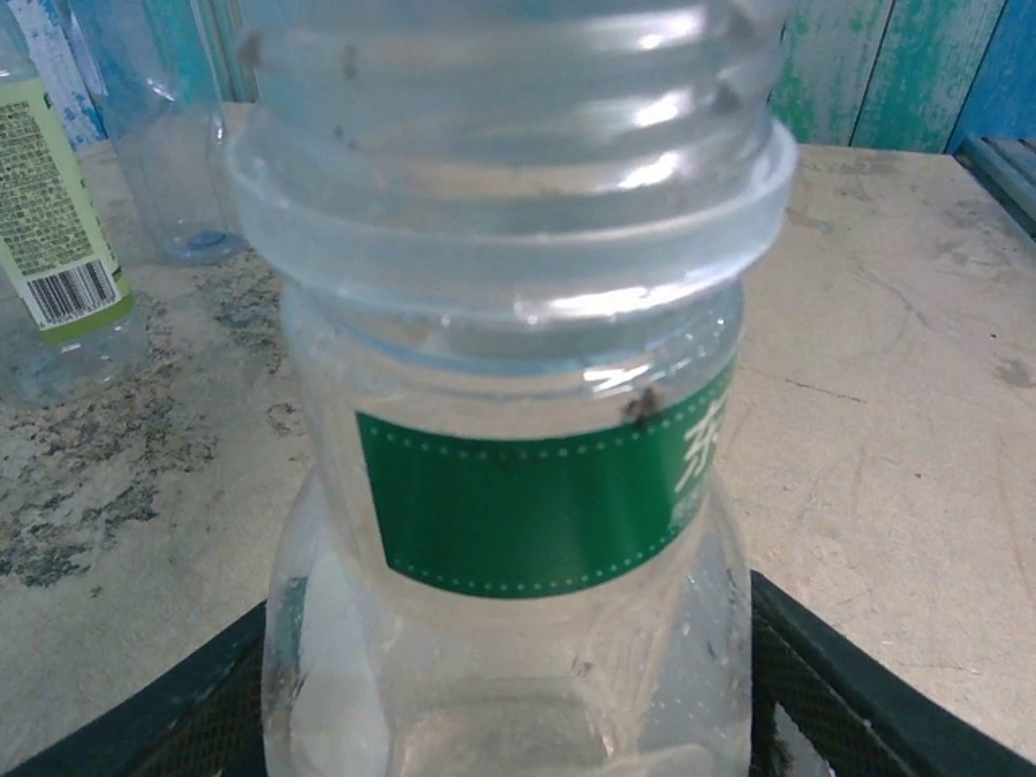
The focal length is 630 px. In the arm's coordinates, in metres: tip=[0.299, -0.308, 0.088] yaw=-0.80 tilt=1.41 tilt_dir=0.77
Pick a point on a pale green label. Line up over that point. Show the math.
Pale green label: pixel (49, 212)
Going straight down, the gripper lands: below the image
Offset right in the image ≈ -0.166 m
Offset up in the image ≈ 0.155 m
Image right, in the arm's axes = (cos(yaw), sin(yaw)) = (cos(-0.80), sin(-0.80)) = (0.697, -0.717)
Image up, in the arm's axes = (-sin(yaw), cos(yaw)) = (0.717, 0.697)
Move = offset right × image right + offset up × image up = -0.166 × (0.697, -0.717) + 0.155 × (0.717, 0.697) = (-0.005, 0.227) m
Goal = tip + move = (0.299, -0.308) + (-0.005, 0.227) = (0.294, -0.081) m
Distance to move = √((-0.005)² + 0.227²) = 0.227 m
Lined up already (within 0.02 m)? 0.227 ≥ 0.02, so no
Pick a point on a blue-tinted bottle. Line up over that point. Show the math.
Blue-tinted bottle: pixel (164, 131)
Going straight down, the gripper lands: below the image
Offset right in the image ≈ -0.179 m
Offset up in the image ≈ 0.268 m
Image right, in the arm's axes = (cos(yaw), sin(yaw)) = (cos(-0.80), sin(-0.80)) = (0.697, -0.717)
Image up, in the arm's axes = (-sin(yaw), cos(yaw)) = (0.717, 0.697)
Move = offset right × image right + offset up × image up = -0.179 × (0.697, -0.717) + 0.268 × (0.717, 0.697) = (0.067, 0.315) m
Goal = tip + move = (0.299, -0.308) + (0.067, 0.315) = (0.366, 0.007) m
Distance to move = √(0.067² + 0.315²) = 0.322 m
Lined up already (within 0.02 m)? 0.322 ≥ 0.02, so no
